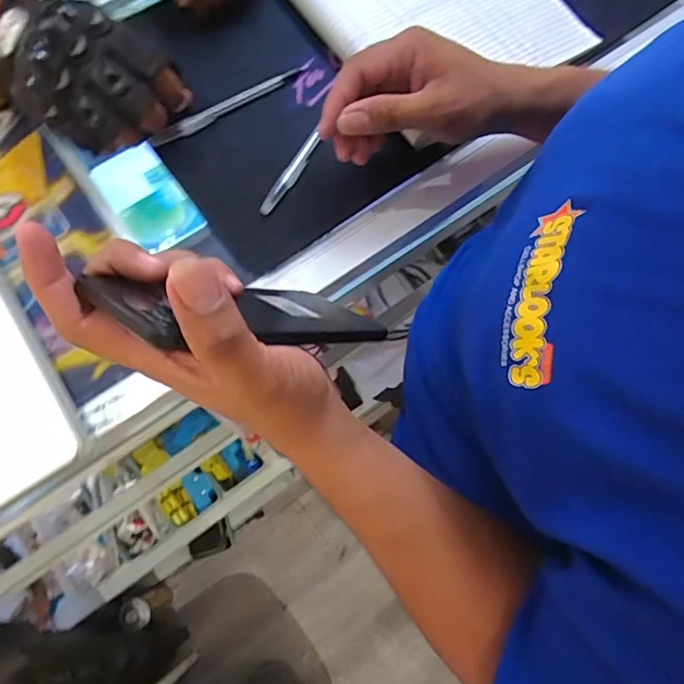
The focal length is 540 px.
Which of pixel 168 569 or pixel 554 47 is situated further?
pixel 168 569

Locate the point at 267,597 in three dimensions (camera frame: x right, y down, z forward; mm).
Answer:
(-180, 617, 1294)

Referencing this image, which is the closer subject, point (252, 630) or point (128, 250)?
point (128, 250)

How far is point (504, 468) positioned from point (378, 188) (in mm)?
263

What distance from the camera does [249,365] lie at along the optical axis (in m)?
0.223

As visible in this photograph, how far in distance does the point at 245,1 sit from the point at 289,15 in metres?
0.040

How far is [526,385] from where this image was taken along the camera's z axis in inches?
9.67

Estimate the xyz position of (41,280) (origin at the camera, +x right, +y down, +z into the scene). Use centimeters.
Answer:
(-13.1, -2.7, 23.3)

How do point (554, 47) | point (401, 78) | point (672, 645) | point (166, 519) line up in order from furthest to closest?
point (166, 519)
point (554, 47)
point (401, 78)
point (672, 645)

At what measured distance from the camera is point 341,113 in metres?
0.355

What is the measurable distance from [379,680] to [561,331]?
1.283 metres

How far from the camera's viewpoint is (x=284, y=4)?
19.22 inches

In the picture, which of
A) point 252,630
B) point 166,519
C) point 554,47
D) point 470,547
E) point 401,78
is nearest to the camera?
point 470,547

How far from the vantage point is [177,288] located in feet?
0.657

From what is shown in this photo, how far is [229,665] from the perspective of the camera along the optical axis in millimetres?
1209

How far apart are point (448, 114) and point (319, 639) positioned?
1.245 metres

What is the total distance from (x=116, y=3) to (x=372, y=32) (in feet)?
0.819

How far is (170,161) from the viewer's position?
449 millimetres

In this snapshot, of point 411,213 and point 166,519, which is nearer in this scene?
point 411,213

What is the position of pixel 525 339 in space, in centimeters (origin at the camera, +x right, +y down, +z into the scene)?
(8.5, -0.1, 24.9)

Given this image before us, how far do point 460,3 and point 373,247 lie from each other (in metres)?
0.264

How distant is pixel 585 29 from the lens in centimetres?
48.8

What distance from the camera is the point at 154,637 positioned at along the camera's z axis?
118.6 centimetres
